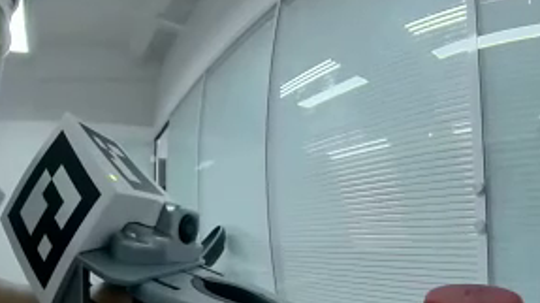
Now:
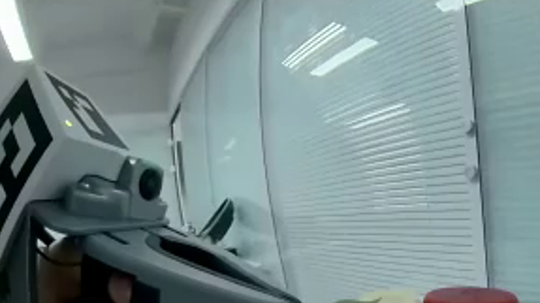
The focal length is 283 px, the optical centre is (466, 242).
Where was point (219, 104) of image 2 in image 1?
[214, 126]
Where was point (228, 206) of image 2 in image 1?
[220, 234]
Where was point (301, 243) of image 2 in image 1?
[299, 274]
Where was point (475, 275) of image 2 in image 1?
out of view
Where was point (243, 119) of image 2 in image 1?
[242, 146]
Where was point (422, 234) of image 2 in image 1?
[429, 273]
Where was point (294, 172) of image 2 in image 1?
[297, 205]
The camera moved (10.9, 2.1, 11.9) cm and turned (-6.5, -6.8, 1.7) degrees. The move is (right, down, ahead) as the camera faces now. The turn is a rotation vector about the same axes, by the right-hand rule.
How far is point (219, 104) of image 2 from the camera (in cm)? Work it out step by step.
In image 1: (214, 126)
Lens distortion: too large to triangulate
Estimated depth ≈ 139.3 cm
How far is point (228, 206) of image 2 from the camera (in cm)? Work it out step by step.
In image 1: (220, 234)
Lens distortion: too large to triangulate
Estimated depth ≈ 137.8 cm
